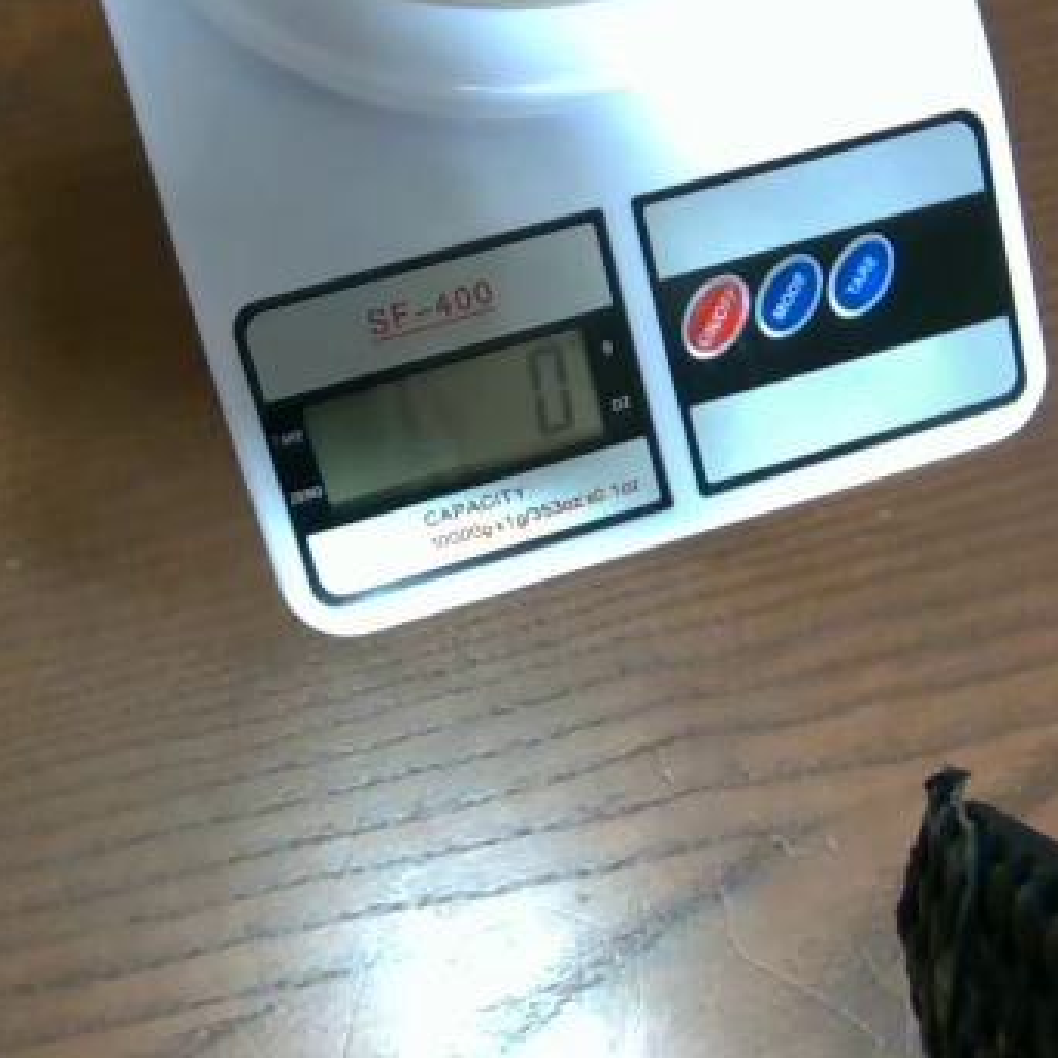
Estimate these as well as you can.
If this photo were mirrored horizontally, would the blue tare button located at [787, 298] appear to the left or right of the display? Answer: Left.
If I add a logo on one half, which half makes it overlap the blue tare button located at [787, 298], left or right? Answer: Right.
